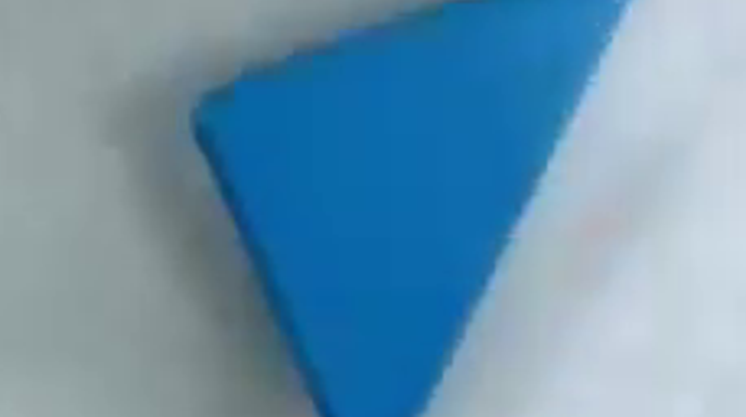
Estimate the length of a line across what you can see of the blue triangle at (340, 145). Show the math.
Real span ~ 2.5 cm
Edges: (218, 86), (514, 231)
Span in the image = sqrt((514 - 218)**2 + (231 - 86)**2) = 330 px
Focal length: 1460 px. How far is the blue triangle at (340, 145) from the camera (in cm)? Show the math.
Distance = focal length * real span / span in the image = 1460 * 2.5 / 330 = 11.1 cm
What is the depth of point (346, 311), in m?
0.115
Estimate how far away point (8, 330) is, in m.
0.123
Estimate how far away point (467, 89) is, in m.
0.108
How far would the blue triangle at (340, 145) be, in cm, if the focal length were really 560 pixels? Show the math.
Distance = focal length * real span / span in the image = 560 * 2.5 / 330 = 4.2 cm
